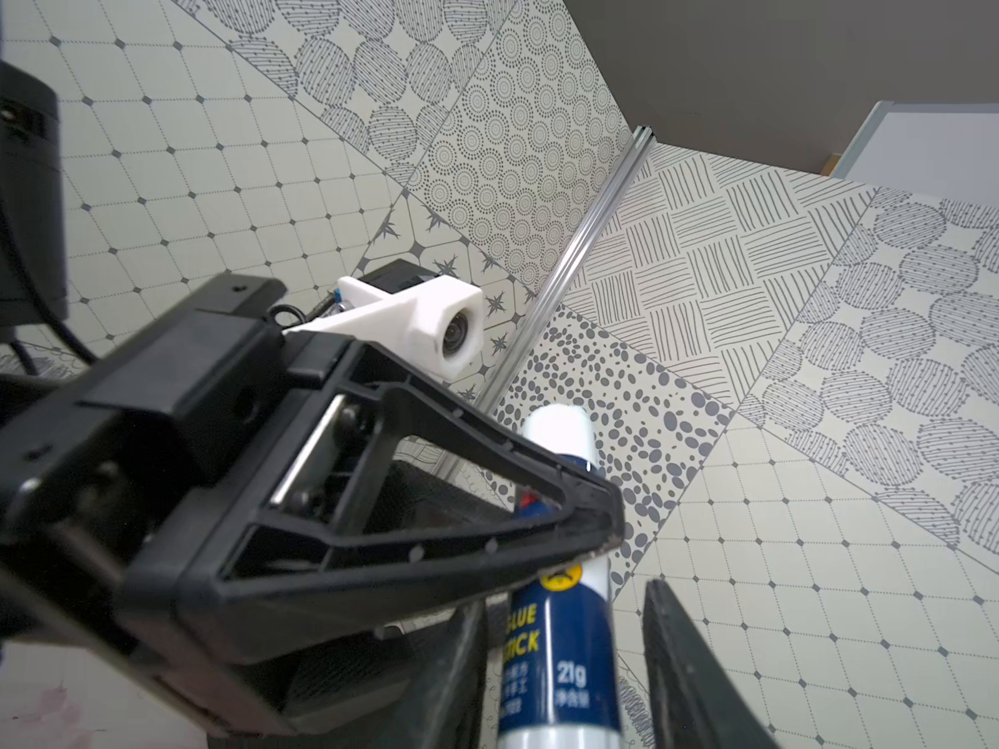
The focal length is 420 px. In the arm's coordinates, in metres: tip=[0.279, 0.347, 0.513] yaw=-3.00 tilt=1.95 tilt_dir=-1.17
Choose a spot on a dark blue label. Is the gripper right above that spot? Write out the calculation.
Dark blue label: pixel (562, 650)
Spot straight below the gripper: (564, 605)
Offset right in the picture ≈ 0.000 m
Offset up in the picture ≈ -0.013 m
Picture right, in the arm's axes = (cos(yaw), sin(yaw)) = (cos(-3.00), sin(-3.00)) = (-0.990, -0.141)
Picture up, in the arm's axes = (-sin(yaw), cos(yaw)) = (0.141, -0.990)
Move = offset right · picture right + offset up · picture up = 0.000 · (-0.990, -0.141) + (-0.013) · (0.141, -0.990) = (-0.002, 0.013) m
Target = tip + move = (0.279, 0.347) + (-0.002, 0.013) = (0.277, 0.360) m
Distance to move = √((-0.002)² + 0.013²) = 0.013 m
Lined up (within 0.02 m)? 0.013 < 0.02, so yes
